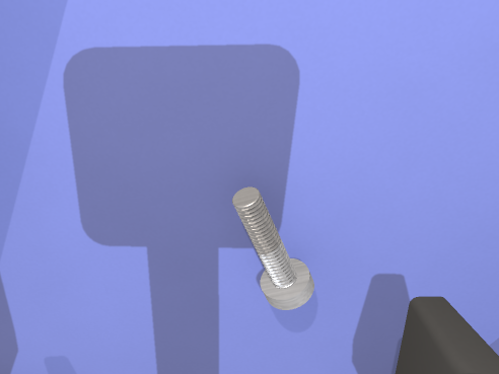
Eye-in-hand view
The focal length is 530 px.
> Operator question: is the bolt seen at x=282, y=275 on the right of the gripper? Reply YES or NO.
YES
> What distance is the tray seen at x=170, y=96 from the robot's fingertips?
5 cm
